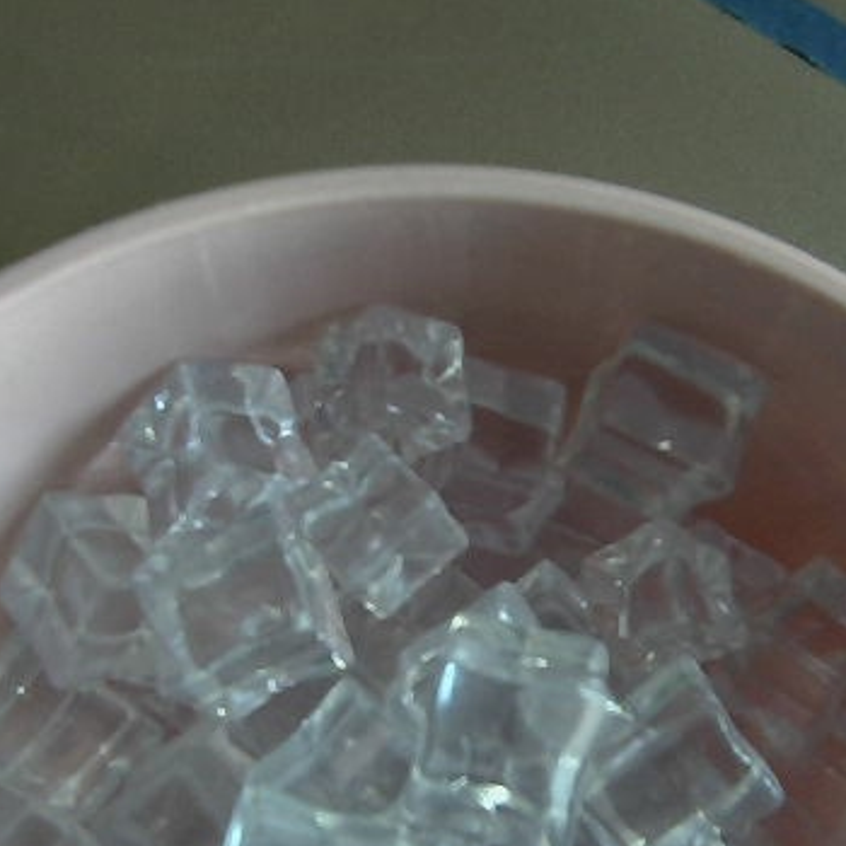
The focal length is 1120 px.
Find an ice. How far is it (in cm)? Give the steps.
Position in the image: (64, 590)
Edge pixels: (70, 495), (82, 685)
Span in pixels = √((82 − 70)² + (685 − 495)²) = 190 px
Real span ≈ 3.0 cm
Depth = focal length × real span ÷ span in pixels = 1120 × 3.0 ÷ 190 = 17.7 cm
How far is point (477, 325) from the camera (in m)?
0.170
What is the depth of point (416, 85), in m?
0.219
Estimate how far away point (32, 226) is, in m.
0.218
